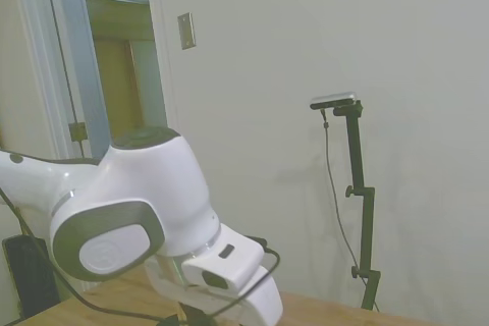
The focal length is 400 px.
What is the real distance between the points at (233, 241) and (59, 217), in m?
0.191
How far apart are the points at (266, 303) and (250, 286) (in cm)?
3.0
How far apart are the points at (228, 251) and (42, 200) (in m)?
0.231
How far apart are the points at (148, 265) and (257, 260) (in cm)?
17.6
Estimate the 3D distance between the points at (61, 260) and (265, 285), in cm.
22.0
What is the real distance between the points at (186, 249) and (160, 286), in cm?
15.4
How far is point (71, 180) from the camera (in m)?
0.460
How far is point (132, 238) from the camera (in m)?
0.398
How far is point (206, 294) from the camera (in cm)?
50.9
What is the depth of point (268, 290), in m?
0.457
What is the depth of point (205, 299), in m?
0.517
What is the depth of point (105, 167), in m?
0.402
